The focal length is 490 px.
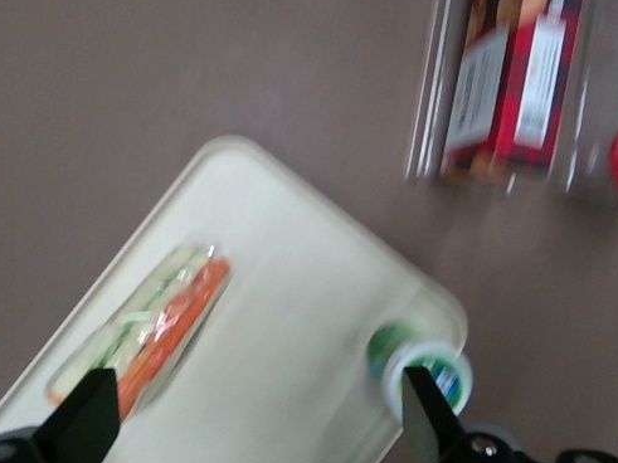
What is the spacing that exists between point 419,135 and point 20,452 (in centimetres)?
36.2

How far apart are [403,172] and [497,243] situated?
9.9 cm

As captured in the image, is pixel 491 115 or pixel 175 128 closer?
pixel 491 115

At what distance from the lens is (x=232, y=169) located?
0.389 metres

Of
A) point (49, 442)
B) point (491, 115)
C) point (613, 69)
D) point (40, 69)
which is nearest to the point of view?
point (49, 442)

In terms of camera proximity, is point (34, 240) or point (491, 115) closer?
point (491, 115)

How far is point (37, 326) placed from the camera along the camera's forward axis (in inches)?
15.08

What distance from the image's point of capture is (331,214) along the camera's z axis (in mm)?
397

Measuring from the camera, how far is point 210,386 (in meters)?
0.394

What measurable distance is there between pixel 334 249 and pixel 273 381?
117 mm

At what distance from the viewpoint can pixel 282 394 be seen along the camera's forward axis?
39.8 centimetres

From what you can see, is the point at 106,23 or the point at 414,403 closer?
the point at 414,403

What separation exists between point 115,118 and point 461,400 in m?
0.332

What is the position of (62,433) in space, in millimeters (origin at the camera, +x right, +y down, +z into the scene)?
(-55, 45, 108)

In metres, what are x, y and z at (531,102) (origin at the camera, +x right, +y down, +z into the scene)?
(0.136, -0.079, 0.295)

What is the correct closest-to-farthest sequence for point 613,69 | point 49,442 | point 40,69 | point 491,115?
point 49,442 < point 491,115 < point 40,69 < point 613,69

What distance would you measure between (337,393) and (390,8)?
32.2 cm

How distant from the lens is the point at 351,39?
1.303 ft

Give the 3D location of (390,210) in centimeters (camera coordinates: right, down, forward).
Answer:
(6.7, -1.8, 40.3)

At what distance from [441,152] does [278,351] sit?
0.692 feet

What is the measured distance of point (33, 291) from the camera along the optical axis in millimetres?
382

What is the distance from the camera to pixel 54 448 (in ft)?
0.348

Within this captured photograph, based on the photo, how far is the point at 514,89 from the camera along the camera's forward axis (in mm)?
294
